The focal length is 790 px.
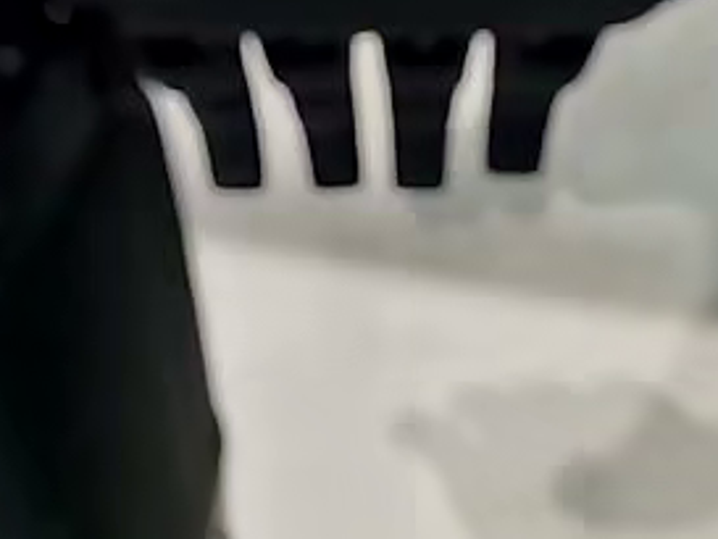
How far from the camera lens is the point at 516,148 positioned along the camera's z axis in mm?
134

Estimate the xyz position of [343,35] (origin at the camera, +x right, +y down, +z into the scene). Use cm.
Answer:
(-0.2, -2.6, 8.7)

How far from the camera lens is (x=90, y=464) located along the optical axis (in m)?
0.07

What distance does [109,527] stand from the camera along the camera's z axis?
75 mm

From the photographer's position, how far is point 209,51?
96 millimetres

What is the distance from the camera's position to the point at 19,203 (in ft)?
0.19

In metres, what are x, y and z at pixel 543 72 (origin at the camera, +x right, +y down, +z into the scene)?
(0.027, -0.028, 0.110)

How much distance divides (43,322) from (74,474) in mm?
15

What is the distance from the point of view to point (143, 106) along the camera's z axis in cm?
8.0

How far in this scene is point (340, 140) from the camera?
0.448 feet

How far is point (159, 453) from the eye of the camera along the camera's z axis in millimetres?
86

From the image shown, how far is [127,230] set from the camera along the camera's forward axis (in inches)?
2.74

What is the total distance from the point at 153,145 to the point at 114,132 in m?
0.02

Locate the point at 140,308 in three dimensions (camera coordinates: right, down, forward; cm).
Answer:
(-2.0, 0.3, 7.6)
